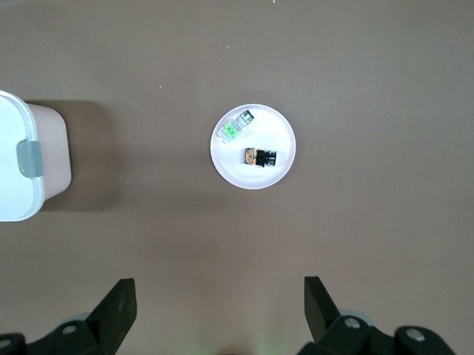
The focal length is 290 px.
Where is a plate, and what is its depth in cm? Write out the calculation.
Position in the image: (270, 132)
Edges: (210, 146), (295, 146)
Size in the image = 295 - 210 = 85 px
Physical size ≈ 18.4 cm
Depth = focal length * physical size / size in the image = 290 * 18.4 / 85 = 62.8 cm
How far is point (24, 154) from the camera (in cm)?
49.7
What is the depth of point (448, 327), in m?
0.700
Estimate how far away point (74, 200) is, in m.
0.679
